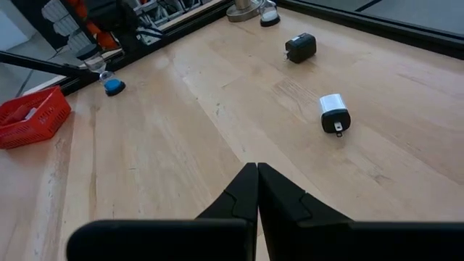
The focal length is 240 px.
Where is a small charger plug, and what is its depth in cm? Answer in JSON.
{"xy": [336, 119], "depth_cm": 25.5}
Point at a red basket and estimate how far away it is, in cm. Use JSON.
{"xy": [30, 130], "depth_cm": 44.2}
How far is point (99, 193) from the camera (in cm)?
31.4
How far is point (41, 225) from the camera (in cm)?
30.6
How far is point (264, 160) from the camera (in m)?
0.272
